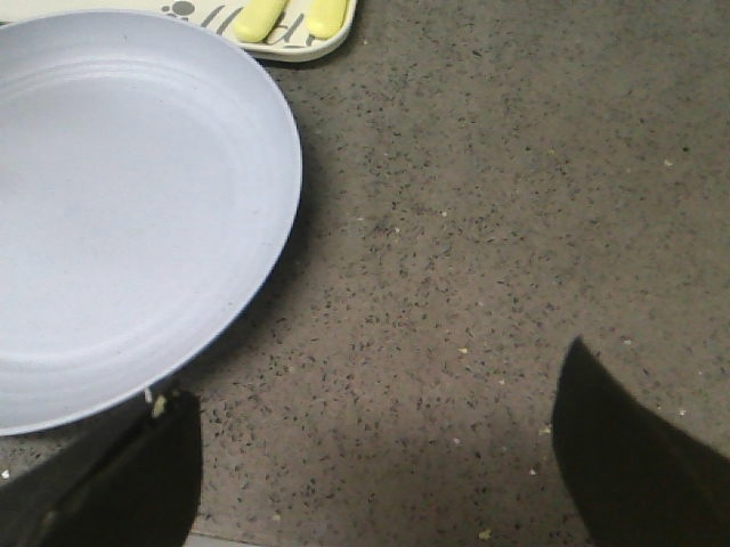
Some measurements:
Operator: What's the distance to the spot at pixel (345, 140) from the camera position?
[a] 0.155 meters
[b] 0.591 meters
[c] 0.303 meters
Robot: c
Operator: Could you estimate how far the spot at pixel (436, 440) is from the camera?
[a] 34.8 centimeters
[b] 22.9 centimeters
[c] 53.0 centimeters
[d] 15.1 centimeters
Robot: b
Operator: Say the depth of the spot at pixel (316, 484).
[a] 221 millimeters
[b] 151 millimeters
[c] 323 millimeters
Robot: a
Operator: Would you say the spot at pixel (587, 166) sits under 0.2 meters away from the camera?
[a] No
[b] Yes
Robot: a
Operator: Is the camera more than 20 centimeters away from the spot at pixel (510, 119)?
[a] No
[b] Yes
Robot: b
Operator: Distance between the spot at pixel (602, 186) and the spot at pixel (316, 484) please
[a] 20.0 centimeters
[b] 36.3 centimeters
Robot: a
